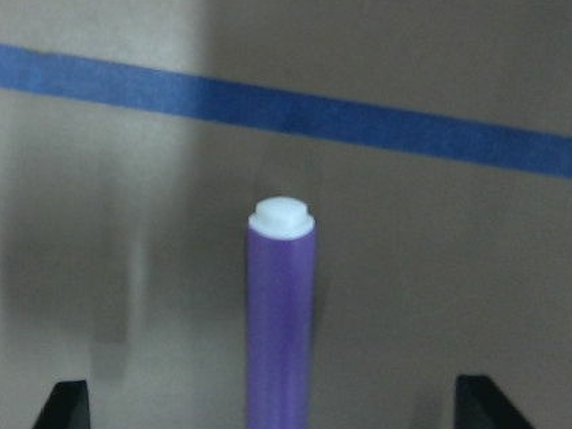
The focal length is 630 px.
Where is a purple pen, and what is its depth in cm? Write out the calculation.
Pixel: (280, 250)
Edge pixels: (247, 344), (308, 345)
Span in the image = sqrt((308 - 247)^2 + (345 - 344)^2) = 61 px
Real span: about 1.6 cm
Distance from the camera = focal length * real span / span in the image = 630 * 1.6 / 61 = 16.5 cm
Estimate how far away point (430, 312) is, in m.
0.162
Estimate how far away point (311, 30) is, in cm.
14.2
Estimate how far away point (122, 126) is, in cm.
14.7
